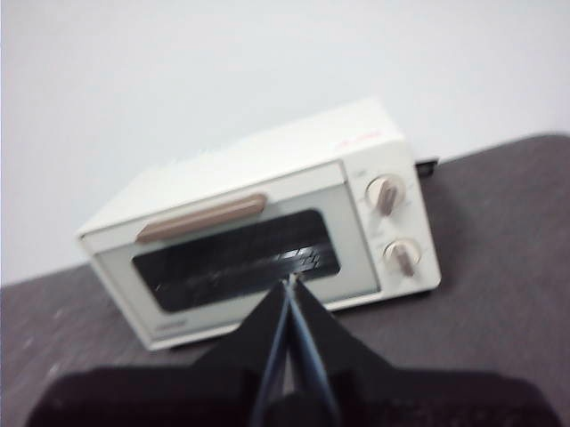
Checking: how far is the spot at column 261, row 251 from my camera right now? Answer in millimeters. No need to be exact.
435 mm
Checking: how far is the spot at column 538, row 310 from my camera right now? Answer in millimeters. No need to be exact.
401 mm
Checking: how far is the oven at column 267, row 241 from my camera right now? Answer in millimeters. No need to be exact.
428 mm
Checking: how far is the spot at column 411, row 273 from my camera right now? Answer in millimeters. No need to be exact.
421 mm
Checking: how far is the spot at column 27, row 192 from my camera right now? Answer in millimeters. No need to be exact.
847 mm
Checking: how far is the spot at column 36, row 347 from my camera right now? Answer in millimeters. No need to be exact.
644 mm
Tell me the distance between the camera and the spot at column 448, row 147. Answer in millimeters. No need to be exact.
792 mm
Let me know the depth of the spot at column 278, row 379. Answer in millimeters. No need to be exact.
103 mm
